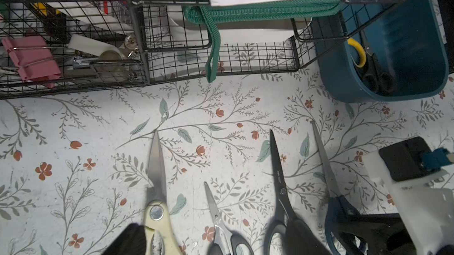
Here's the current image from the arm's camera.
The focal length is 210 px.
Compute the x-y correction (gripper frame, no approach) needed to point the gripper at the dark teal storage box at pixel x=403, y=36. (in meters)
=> It's 0.306 meters right and 0.042 meters up.
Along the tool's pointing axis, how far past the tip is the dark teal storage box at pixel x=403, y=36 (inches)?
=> Approx. 11.4 inches.
